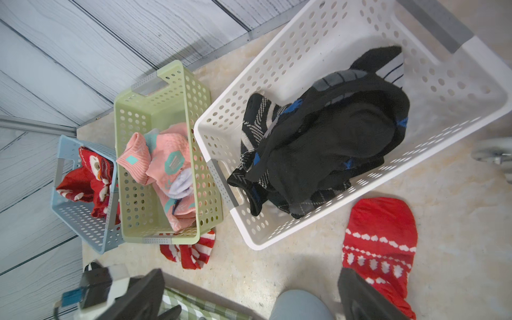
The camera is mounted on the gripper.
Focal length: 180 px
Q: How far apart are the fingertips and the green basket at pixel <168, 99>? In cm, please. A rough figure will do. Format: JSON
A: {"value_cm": 42}
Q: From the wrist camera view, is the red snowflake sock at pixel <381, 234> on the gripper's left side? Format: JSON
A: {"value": false}
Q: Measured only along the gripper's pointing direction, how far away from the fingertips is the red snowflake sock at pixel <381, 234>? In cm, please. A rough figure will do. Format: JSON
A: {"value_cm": 12}
